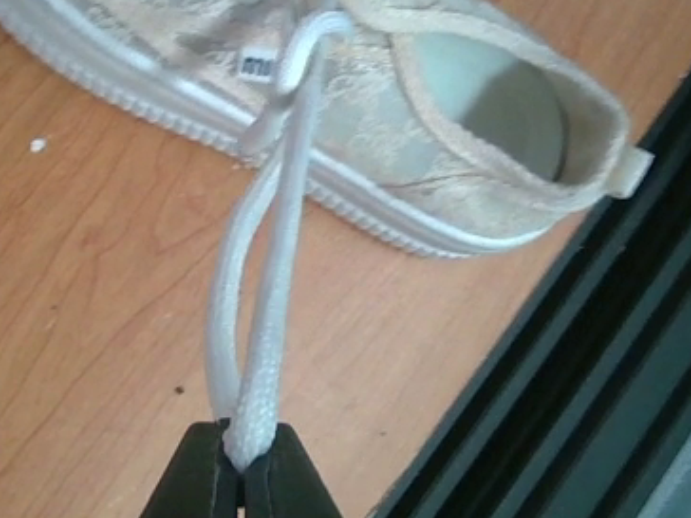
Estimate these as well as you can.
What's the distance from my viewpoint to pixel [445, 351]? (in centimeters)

30.7 centimeters.

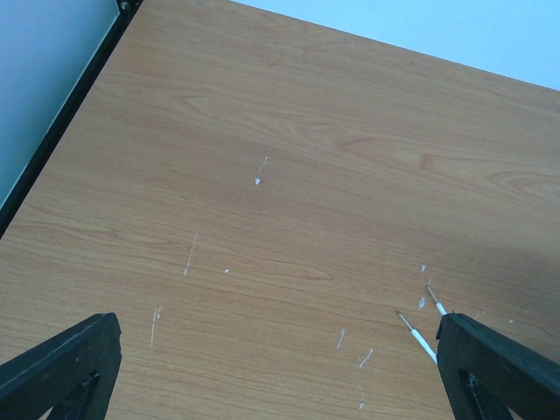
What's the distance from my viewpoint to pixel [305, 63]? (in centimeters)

47.2 centimeters.

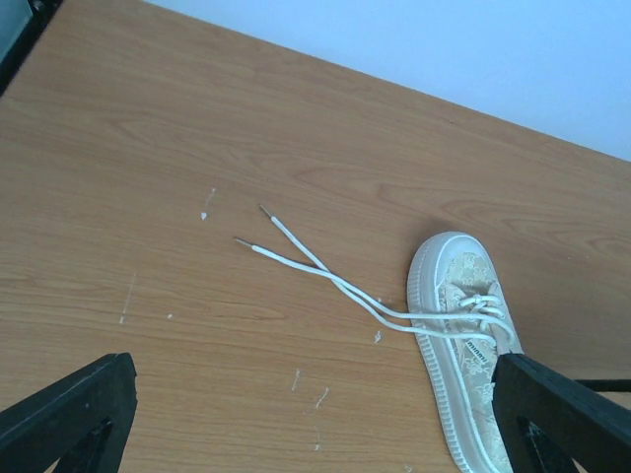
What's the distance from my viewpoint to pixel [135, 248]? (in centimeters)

36.5 centimeters.

